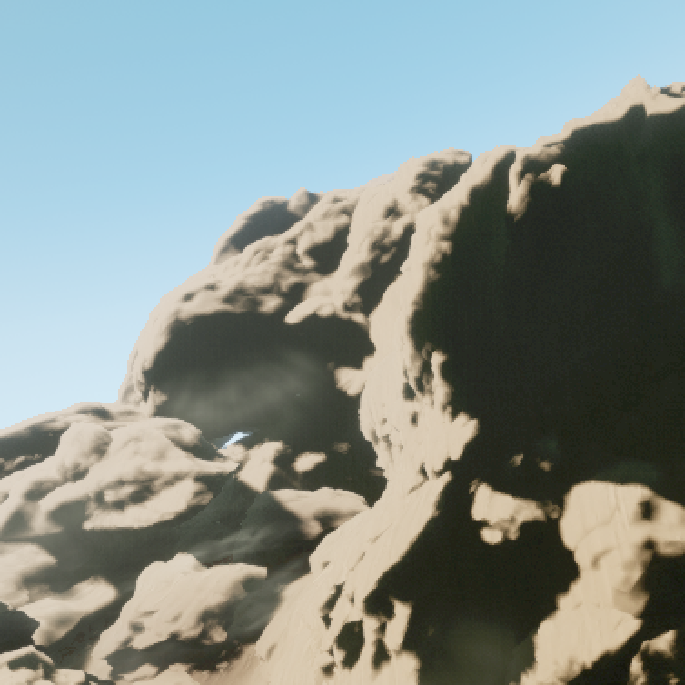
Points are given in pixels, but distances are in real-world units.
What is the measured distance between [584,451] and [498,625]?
14.0 meters

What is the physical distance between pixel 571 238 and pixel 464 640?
28.7 metres

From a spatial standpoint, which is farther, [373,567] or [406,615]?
[373,567]

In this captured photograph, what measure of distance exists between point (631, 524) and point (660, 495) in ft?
9.59

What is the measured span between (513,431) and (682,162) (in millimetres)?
26371

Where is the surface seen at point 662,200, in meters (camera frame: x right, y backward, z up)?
(26.52, -45.99, 11.67)

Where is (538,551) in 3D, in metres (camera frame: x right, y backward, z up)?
(13.62, -37.18, -14.45)

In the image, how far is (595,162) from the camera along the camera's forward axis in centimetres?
4196

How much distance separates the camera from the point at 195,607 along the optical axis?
66.7m

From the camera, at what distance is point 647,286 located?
4122 centimetres

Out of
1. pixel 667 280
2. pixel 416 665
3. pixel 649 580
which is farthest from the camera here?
pixel 667 280

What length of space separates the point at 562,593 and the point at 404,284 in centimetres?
2547

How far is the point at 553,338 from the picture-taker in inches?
1726

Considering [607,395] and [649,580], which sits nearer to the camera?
[649,580]

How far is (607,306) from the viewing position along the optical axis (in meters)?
42.3

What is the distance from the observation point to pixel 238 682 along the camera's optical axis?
190 feet

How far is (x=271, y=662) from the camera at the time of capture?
177ft

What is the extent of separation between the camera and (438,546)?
39.2m

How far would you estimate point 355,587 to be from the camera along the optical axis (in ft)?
143

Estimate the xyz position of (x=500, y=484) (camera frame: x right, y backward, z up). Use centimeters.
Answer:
(1168, -4035, -1039)

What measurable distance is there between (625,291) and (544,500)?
17.1 meters

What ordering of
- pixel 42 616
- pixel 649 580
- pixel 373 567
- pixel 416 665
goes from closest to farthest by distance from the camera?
pixel 649 580
pixel 416 665
pixel 373 567
pixel 42 616

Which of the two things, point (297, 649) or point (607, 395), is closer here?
point (607, 395)
